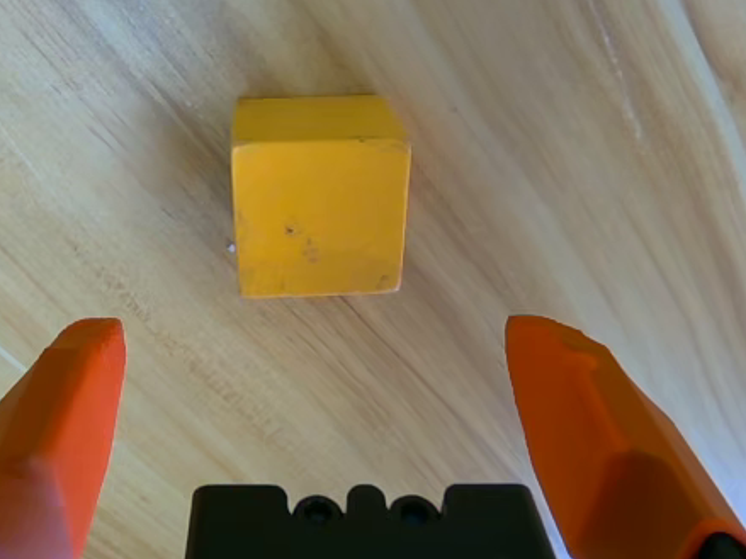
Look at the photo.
open gripper how much for the yellow cube? Reply in plain English.
Answer: The width across the yellow cube works out to 0.041 m.
